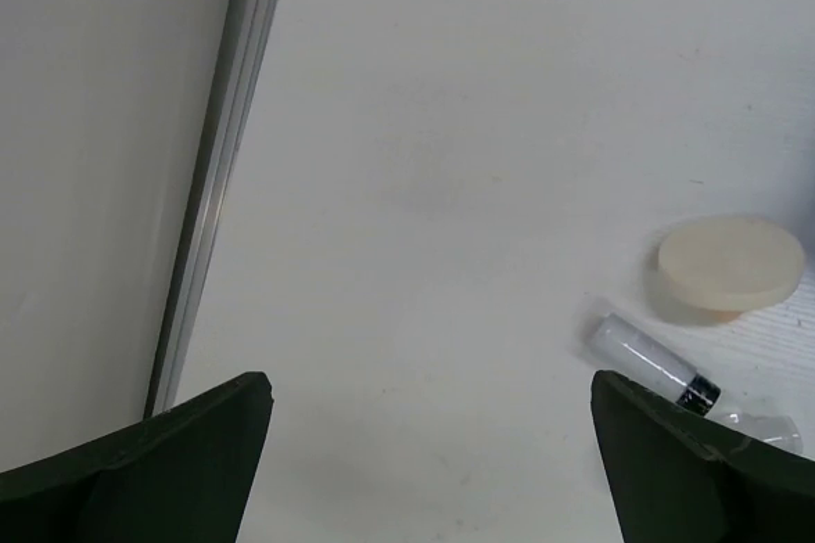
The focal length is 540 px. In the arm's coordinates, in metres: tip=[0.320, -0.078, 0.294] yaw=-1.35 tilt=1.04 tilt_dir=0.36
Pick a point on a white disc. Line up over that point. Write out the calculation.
White disc: pixel (728, 265)
Going straight down, the gripper lands at: (529, 387)
Gap right in the picture ~ 0.135 m
Gap up in the picture ~ 0.076 m
Picture right, in the arm's axes = (cos(yaw), sin(yaw)) = (cos(-1.35), sin(-1.35)) = (0.219, -0.976)
Picture up, in the arm's axes = (-sin(yaw), cos(yaw)) = (0.976, 0.219)
Move = gap right * picture right + gap up * picture up = 0.135 * (0.219, -0.976) + 0.076 * (0.976, 0.219) = (0.104, -0.115) m
New position = tip + move = (0.320, -0.078) + (0.104, -0.115) = (0.424, -0.193) m
Length of the move = sqrt(0.104**2 + (-0.115)**2) = 0.155 m
Lined up before the move (within 0.02 m)? 0.155 >= 0.02, so no
